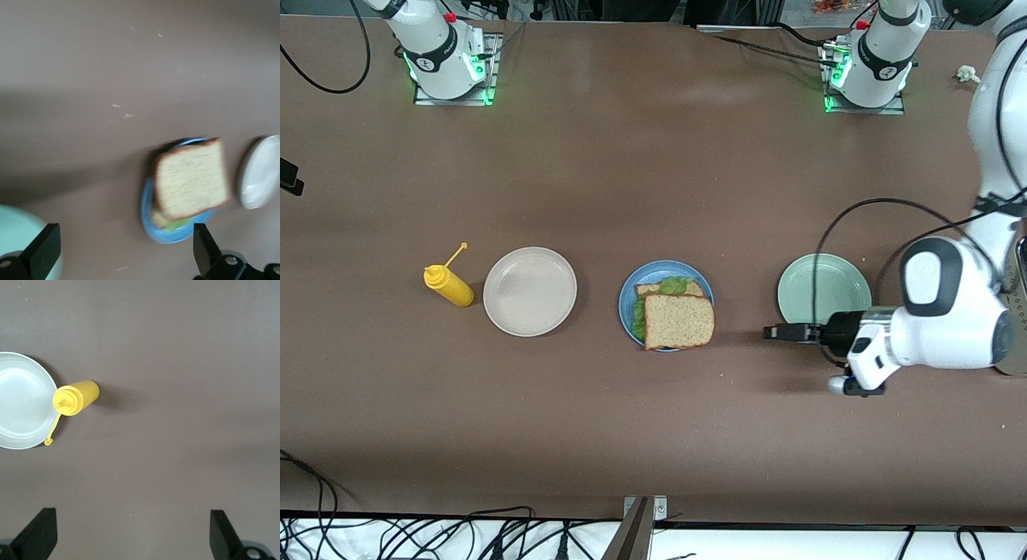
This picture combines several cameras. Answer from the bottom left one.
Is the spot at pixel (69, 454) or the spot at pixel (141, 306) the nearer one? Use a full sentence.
For the spot at pixel (69, 454) versus the spot at pixel (141, 306), closer to the camera is the spot at pixel (141, 306).
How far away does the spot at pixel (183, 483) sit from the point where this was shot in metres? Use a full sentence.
Relative to the camera, the spot at pixel (183, 483) sits at a depth of 0.578 meters.
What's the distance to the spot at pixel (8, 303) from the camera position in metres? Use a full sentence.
The depth of the spot at pixel (8, 303) is 0.515 meters.
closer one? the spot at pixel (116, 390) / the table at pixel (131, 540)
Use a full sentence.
Between the spot at pixel (116, 390) and the table at pixel (131, 540), the one that comes first in depth is the spot at pixel (116, 390).
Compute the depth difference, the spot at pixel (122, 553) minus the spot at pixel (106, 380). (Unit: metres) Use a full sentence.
The depth gap between the spot at pixel (106, 380) and the farther spot at pixel (122, 553) is 0.096 meters.
